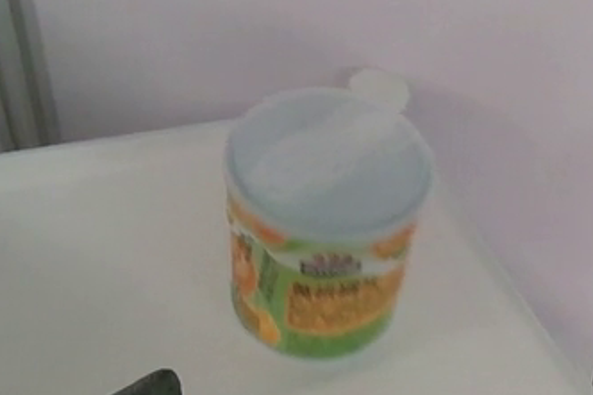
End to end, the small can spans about 4.2 inches.
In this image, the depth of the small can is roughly 9.6 inches.
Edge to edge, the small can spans 2.7 inches.
